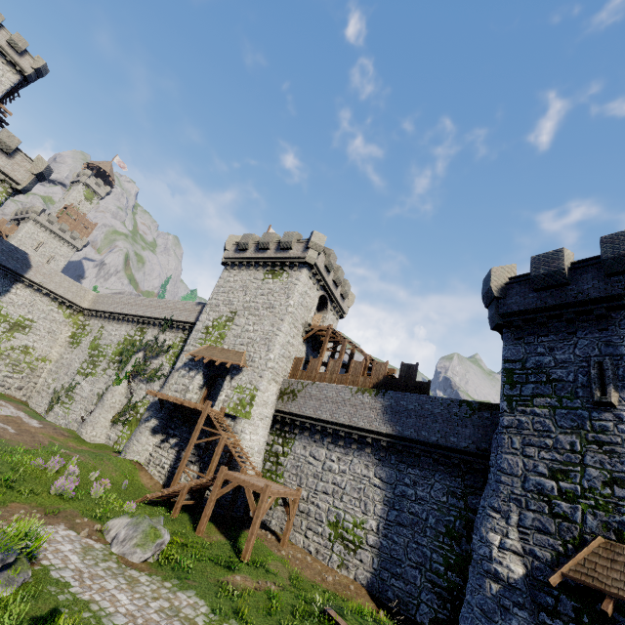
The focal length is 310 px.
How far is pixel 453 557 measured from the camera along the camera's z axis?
46.8ft

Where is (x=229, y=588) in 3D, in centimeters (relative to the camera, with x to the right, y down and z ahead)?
(-321, 1072, 1214)

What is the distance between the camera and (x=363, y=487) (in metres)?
18.2

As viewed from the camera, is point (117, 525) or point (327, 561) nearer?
point (117, 525)

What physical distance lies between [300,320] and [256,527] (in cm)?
1599

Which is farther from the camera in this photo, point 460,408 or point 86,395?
point 86,395

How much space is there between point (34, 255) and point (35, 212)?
29.3ft

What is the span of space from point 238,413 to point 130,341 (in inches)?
851

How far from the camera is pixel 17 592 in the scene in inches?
327

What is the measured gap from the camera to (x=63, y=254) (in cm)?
7094

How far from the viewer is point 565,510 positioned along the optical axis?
1084cm

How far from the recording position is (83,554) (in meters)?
11.3

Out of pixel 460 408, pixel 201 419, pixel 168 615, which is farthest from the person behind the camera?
pixel 201 419

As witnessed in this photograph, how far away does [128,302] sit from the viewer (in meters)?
40.3

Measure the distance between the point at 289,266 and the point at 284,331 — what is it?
21.9 feet

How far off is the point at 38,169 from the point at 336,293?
32.3 metres

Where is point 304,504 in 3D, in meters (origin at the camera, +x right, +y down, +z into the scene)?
(-0.53, 12.17, 19.81)

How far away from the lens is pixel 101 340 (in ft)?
129

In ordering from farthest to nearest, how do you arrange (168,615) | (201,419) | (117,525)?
(201,419) > (117,525) > (168,615)

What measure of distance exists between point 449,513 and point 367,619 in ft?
19.0

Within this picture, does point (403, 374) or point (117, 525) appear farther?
point (403, 374)

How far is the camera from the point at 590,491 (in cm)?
1059

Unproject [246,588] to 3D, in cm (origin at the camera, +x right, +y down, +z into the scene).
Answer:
(-265, 1108, 1255)
